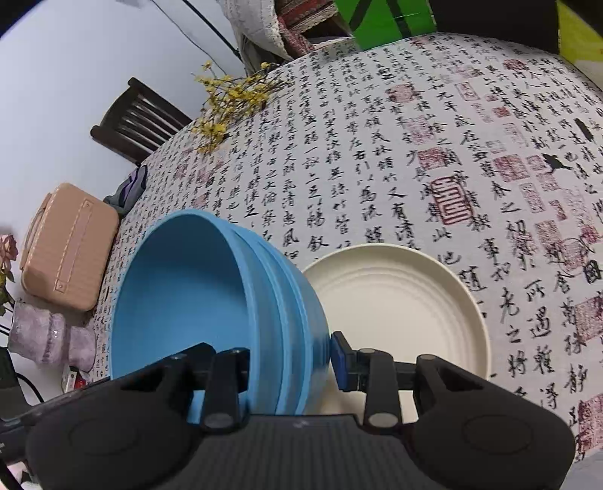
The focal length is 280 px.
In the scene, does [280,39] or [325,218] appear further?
[280,39]

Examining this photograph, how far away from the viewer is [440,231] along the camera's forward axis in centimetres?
25.0

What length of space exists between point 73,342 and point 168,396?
0.686m

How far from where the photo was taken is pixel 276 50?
75.9 cm

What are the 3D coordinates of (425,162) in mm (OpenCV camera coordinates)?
(142, -126, 284)

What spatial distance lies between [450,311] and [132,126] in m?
1.244

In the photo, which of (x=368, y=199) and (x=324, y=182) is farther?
(x=324, y=182)

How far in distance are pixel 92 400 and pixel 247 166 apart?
0.451m

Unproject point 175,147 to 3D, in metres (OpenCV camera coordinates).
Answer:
(-0.361, -0.354, 0.684)

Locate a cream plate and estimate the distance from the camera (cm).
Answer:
[407,302], 22.6 cm

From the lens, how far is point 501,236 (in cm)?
21.6

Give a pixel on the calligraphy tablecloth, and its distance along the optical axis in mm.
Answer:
(377, 151), 323 mm

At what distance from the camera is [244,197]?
418 mm

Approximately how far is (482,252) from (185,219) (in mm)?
245

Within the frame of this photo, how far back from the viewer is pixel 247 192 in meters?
0.419

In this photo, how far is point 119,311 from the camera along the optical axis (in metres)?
0.158

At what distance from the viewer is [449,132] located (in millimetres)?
280

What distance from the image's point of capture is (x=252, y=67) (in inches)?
40.91

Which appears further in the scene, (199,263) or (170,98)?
(170,98)
